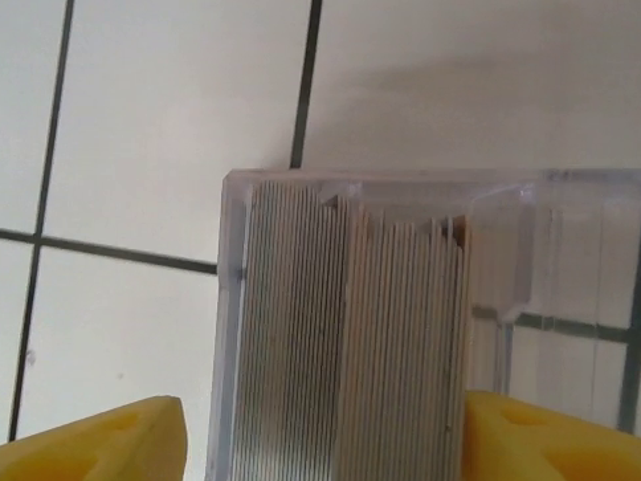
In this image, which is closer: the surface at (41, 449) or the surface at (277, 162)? Between the surface at (41, 449) and the surface at (277, 162), the one more in the foreground is the surface at (41, 449).
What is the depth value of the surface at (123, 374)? The range from the camera to the surface at (123, 374) is 182 mm.
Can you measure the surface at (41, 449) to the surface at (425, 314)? The 3D distance between the surface at (41, 449) and the surface at (425, 314) comes to 59 mm.
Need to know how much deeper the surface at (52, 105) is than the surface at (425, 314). The additional distance from the camera to the surface at (52, 105), beyond the surface at (425, 314), is 110 mm.
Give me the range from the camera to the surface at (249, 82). In camera coordinates, the surface at (249, 82) has a depth of 171 mm.
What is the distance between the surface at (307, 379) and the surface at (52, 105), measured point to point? A string stretched from the surface at (307, 379) to the surface at (52, 105) would measure 163 mm.
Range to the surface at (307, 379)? By my estimate, the surface at (307, 379) is 88 mm from the camera.
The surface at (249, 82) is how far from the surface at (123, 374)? The segment joining the surface at (123, 374) and the surface at (249, 82) has a length of 110 mm.
